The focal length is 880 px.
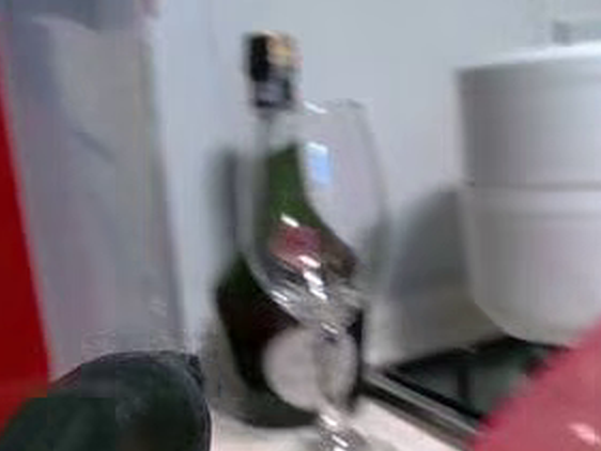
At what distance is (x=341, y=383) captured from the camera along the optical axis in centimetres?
50.3

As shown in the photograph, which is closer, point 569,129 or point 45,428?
point 45,428

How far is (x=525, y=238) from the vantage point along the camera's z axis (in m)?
0.486

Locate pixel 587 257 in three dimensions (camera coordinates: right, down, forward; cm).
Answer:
(15.7, 1.7, 46.4)

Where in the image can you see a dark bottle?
[249,330]

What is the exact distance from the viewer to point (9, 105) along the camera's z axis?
0.342 m

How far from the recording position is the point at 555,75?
1.525 ft

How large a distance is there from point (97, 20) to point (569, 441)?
0.247 metres

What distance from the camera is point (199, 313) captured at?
0.609 meters

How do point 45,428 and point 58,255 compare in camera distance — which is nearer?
point 45,428

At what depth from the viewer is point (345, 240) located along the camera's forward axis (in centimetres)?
47.9

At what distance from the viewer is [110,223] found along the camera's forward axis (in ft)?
1.206

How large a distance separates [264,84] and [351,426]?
213mm

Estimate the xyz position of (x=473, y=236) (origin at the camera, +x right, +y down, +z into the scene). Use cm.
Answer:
(10.5, 0.7, 52.5)

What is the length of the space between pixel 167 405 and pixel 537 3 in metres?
0.702

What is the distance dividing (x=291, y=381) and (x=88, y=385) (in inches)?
17.19

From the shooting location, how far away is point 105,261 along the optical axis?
0.366 meters
